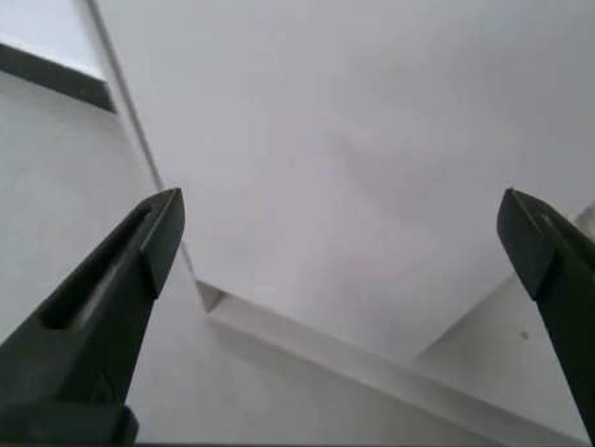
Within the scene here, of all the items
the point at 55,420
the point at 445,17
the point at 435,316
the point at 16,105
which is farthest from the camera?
the point at 16,105

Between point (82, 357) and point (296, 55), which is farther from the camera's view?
point (296, 55)

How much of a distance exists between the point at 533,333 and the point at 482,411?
162 millimetres

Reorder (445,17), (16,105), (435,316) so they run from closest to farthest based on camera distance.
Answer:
(445,17)
(435,316)
(16,105)

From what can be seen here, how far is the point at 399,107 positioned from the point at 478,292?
16.5 cm

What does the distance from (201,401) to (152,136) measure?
42.4 centimetres

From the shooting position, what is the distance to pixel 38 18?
685mm

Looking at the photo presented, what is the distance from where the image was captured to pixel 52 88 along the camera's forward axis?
79.9 centimetres

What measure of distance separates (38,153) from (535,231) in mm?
865

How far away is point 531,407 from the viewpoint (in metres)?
0.455

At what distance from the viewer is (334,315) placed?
17.64 inches

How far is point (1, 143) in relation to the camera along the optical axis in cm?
78.5

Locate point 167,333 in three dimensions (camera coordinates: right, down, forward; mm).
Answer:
(-192, 164, 638)

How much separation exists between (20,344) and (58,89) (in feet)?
2.845

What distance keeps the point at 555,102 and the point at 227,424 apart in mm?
559

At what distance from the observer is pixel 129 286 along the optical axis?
92mm

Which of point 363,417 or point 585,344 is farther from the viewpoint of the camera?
point 363,417

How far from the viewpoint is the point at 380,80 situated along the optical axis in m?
0.202

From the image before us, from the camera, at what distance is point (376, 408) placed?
0.600 m

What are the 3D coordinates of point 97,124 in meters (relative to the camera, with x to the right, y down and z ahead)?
(-0.378, -0.187, 0.815)

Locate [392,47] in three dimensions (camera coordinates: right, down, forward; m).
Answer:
(0.042, -0.078, 0.187)

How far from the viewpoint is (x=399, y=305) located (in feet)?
1.217
